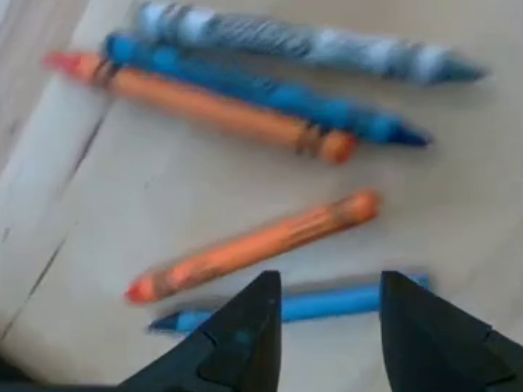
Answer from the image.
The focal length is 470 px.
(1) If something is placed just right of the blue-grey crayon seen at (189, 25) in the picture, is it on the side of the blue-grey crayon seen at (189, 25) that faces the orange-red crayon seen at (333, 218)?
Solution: Yes
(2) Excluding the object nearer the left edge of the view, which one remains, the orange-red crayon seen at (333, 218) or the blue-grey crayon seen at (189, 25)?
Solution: The orange-red crayon
